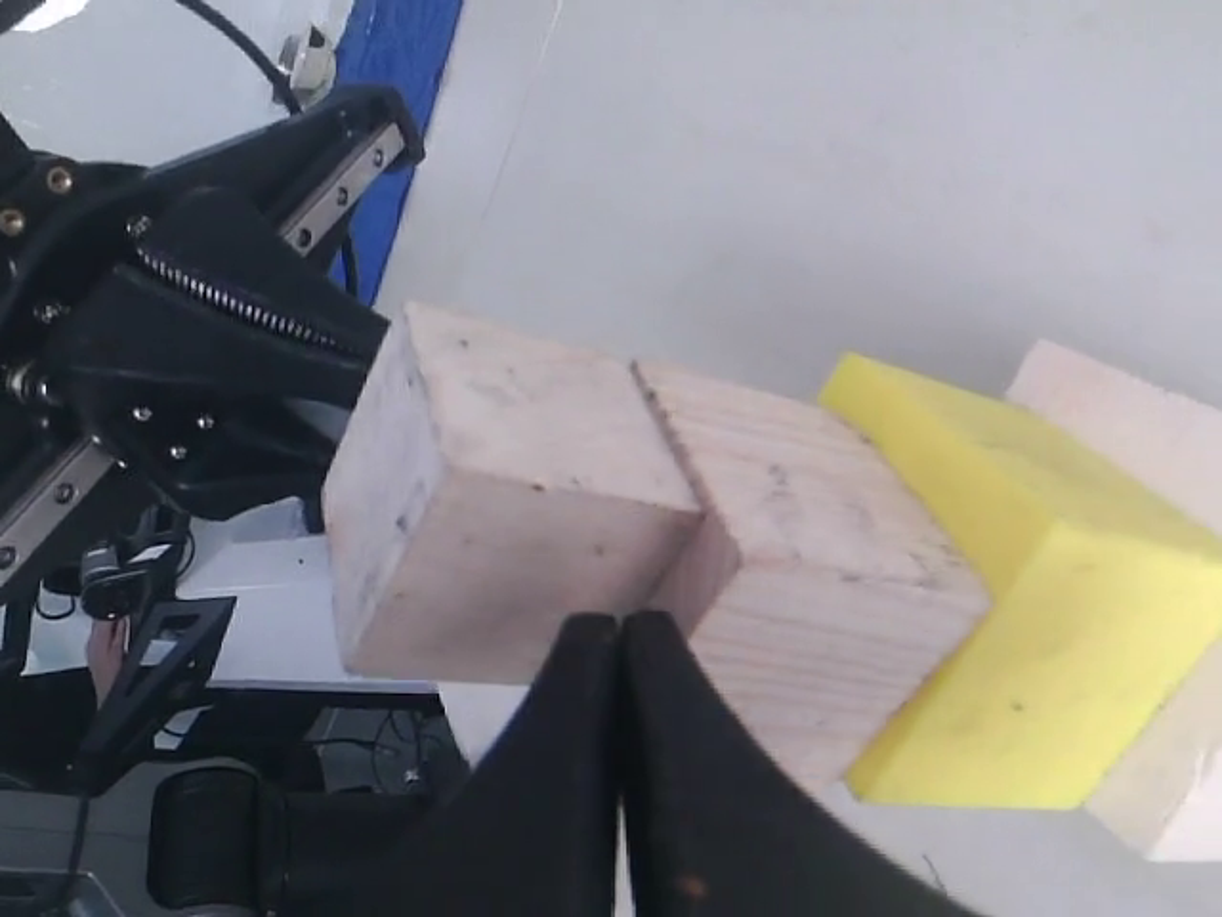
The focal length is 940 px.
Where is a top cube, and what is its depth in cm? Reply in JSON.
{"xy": [506, 501], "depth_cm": 12.2}
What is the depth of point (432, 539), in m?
0.122
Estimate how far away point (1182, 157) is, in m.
0.291
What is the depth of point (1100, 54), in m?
0.324
